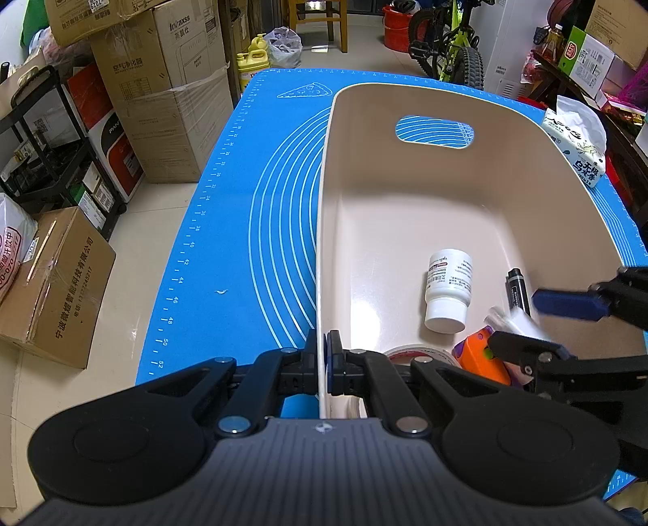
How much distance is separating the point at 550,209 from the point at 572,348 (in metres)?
0.124

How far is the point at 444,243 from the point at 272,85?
0.391m

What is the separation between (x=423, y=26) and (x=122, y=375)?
206.6 centimetres

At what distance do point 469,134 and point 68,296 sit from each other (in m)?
0.943

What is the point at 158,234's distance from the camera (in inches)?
33.42

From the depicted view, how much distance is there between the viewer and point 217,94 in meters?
0.894

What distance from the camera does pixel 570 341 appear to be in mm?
178

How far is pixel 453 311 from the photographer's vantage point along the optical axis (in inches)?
8.18

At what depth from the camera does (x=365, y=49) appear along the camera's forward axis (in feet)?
5.468

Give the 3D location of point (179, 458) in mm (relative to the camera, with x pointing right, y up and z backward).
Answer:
(-28, -37, -45)

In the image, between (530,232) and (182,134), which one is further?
(182,134)

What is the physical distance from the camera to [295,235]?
0.933 ft

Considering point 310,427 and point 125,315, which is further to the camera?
point 125,315

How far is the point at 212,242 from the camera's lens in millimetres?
279

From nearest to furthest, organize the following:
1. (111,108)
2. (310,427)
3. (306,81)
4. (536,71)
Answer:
(310,427) < (306,81) < (111,108) < (536,71)

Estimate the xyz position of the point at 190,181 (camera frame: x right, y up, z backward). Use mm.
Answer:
(-472, 293, -958)

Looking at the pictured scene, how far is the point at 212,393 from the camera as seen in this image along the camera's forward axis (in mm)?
69

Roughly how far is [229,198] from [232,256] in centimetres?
7.6

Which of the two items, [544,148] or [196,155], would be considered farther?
[196,155]

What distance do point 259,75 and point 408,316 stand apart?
0.495 meters

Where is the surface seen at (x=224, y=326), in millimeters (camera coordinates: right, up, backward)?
(-82, -51, -236)

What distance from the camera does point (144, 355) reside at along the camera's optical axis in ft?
0.716

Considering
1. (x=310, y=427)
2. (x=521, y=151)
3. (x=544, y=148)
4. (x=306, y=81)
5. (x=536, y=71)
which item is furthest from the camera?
(x=536, y=71)
